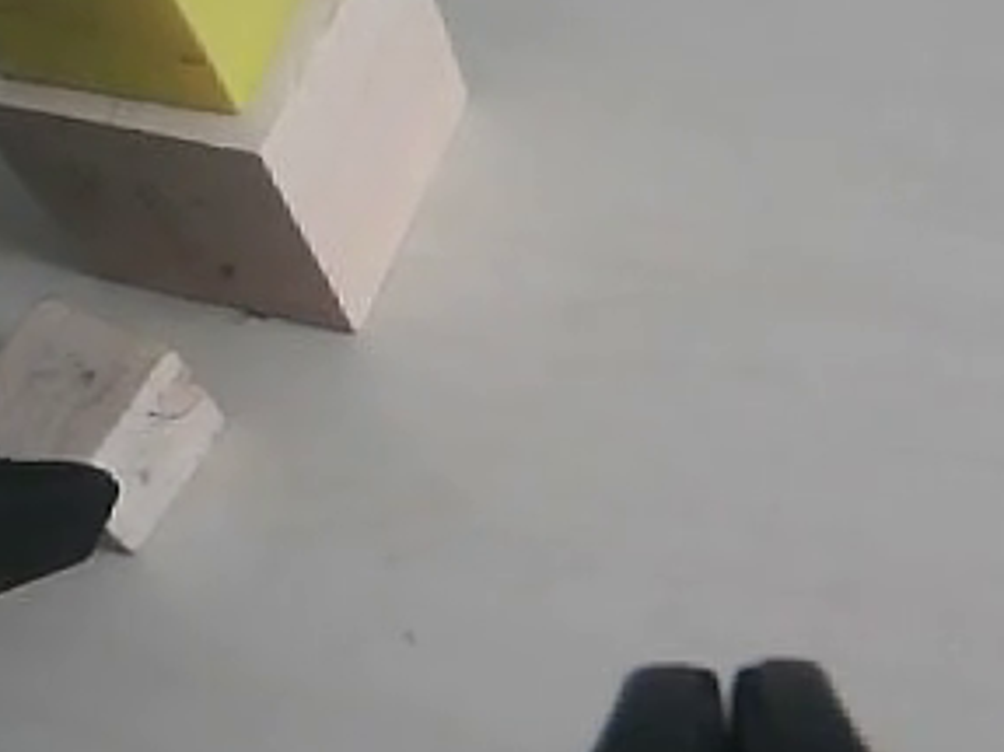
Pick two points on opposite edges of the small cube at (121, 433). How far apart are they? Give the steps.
True size ≈ 5.3 cm
Endpoints: (0, 353), (189, 478)
Size in pixels = √((189 − 0)² + (478 − 353)²) = 227 px
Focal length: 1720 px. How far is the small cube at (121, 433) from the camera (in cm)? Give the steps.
Depth = focal length × true size / size in pixels = 1720 × 5.3 / 227 = 40.2 cm
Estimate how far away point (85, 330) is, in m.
0.409
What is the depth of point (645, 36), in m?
0.491
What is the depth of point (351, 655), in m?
0.401
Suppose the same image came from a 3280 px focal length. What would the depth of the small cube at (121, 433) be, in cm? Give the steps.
Depth = focal length × true size / size in pixels = 3280 × 5.3 / 227 = 76.6 cm
